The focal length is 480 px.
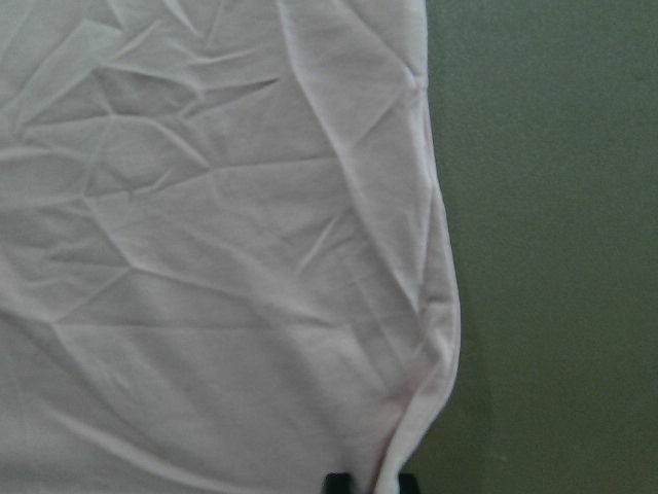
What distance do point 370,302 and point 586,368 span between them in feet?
0.225

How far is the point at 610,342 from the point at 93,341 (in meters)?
0.161

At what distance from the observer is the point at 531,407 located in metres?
0.145

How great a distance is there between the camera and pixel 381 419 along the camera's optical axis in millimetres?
146

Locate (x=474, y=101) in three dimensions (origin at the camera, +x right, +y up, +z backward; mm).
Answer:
(45, 45, -150)

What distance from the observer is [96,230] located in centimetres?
15.2

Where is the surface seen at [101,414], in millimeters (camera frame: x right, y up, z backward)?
(-72, -53, -150)

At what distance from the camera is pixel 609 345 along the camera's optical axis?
0.145m

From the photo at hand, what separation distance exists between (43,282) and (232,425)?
0.076 metres

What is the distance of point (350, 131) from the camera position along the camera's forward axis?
0.151m

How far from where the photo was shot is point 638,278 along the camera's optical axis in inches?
5.72

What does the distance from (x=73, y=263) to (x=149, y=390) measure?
0.155ft

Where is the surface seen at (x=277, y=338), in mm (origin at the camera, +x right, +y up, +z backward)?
(-17, -29, -149)

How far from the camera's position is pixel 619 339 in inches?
5.70

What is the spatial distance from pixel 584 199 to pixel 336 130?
0.080 meters

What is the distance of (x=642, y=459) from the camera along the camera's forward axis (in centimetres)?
14.3

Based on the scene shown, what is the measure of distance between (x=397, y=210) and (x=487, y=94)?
0.046 metres

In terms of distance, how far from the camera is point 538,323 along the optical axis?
5.75 inches
